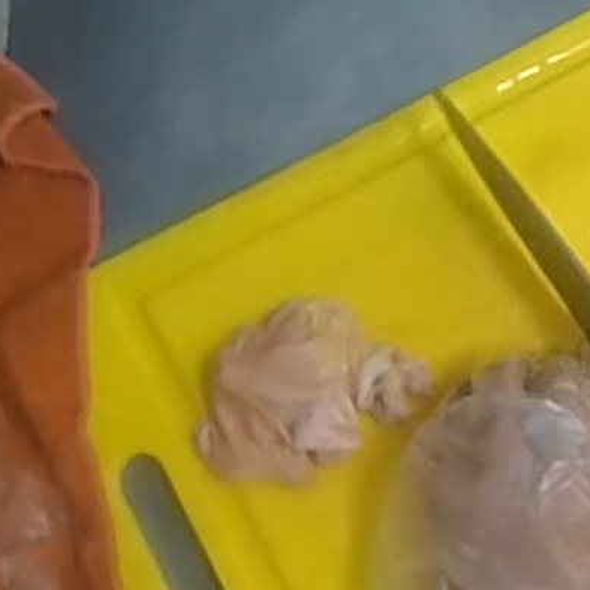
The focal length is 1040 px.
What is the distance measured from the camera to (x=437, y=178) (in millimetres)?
446

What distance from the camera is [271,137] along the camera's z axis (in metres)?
0.47

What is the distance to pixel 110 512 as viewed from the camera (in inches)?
16.97

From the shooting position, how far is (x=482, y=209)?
17.37 inches

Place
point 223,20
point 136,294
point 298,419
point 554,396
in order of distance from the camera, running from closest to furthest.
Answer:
point 554,396, point 298,419, point 136,294, point 223,20

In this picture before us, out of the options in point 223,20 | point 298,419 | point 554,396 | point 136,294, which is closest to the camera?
point 554,396

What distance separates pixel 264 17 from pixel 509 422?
237 millimetres

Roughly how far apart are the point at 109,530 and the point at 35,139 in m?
0.17

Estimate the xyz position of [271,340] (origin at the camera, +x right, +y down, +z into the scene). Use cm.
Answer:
(-0.9, 1.8, 41.5)

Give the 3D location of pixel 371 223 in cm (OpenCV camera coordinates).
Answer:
(3.3, -3.1, 44.9)

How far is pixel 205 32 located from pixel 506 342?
204 millimetres

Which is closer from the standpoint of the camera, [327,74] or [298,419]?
[298,419]

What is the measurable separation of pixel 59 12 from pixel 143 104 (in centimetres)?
6.4

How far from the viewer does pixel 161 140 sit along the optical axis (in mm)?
476

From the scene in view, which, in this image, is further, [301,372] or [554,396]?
[301,372]

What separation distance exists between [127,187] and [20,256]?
58mm

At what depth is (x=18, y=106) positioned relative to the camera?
1.554 feet

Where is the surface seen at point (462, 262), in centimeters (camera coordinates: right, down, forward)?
(7.2, -1.4, 44.3)

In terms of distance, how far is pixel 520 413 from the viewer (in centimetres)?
36.7

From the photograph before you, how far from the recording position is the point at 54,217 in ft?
1.60

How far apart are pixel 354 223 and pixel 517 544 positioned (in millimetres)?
160

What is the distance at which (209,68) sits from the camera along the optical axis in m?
0.49

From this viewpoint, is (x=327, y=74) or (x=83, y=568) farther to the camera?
(x=327, y=74)
